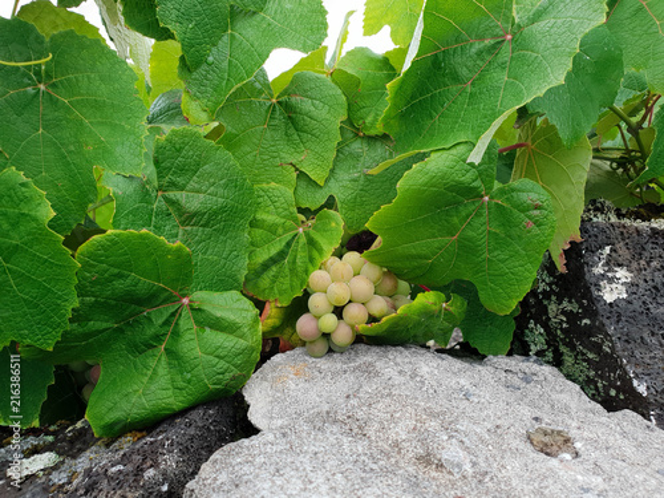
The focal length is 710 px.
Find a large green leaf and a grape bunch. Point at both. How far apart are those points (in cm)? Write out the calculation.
Large green leaf: at (153, 332), depth ~ 51.3 cm
Grape bunch: at (347, 302), depth ~ 55.2 cm
Offset in the image plane ~ 14.3 cm
Depth offset = 55.2 - 51.3 = 3.9 cm
Total distance = sqrt(offset in the image plane**2 + depth offset**2) = sqrt(14.3**2 + 3.9**2) = 14.8 cm
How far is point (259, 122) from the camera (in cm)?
58.7
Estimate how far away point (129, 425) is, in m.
0.50
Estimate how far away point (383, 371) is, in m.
0.53
